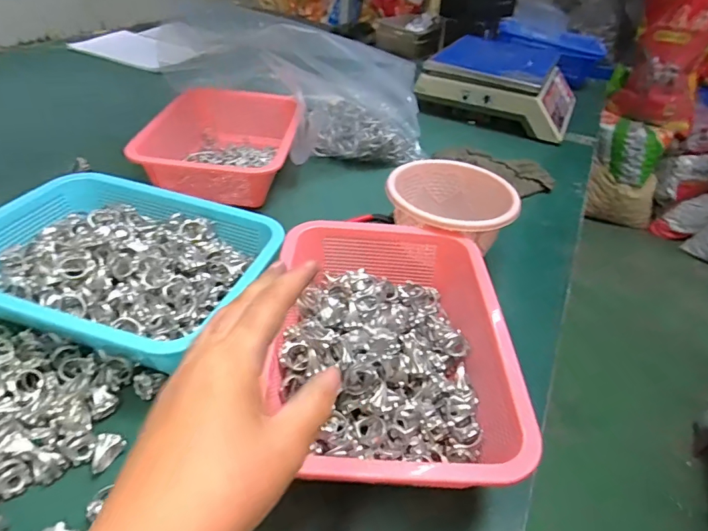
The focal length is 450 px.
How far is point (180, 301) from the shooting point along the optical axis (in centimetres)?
39.5

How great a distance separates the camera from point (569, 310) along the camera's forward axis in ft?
4.504

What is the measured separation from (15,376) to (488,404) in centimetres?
37.5

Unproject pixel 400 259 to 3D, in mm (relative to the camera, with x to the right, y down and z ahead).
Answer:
(50, -7, 485)

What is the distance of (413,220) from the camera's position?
480 mm

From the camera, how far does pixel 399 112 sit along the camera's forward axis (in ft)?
2.776

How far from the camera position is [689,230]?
2.062m

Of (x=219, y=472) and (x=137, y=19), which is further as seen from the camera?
(x=137, y=19)

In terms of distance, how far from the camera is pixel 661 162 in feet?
6.482

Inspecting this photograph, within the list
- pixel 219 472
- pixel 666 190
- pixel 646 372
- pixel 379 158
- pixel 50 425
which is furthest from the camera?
pixel 666 190

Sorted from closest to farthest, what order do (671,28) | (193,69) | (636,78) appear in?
(193,69), (671,28), (636,78)

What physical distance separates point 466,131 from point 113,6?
6.995ft

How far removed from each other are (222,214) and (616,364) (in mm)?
1327

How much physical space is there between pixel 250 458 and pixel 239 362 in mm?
34

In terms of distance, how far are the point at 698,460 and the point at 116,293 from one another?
4.885 ft

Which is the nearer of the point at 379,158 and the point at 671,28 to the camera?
the point at 379,158

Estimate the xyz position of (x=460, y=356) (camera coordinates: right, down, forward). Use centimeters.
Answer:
(9.4, 8.0, 39.3)

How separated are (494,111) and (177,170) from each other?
618 millimetres

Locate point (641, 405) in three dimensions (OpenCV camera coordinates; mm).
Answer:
(877, 425, 1353)

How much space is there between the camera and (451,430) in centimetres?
33.5

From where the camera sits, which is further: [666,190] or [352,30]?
[666,190]

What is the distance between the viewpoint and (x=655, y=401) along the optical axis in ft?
4.338

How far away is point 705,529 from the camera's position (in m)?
1.053
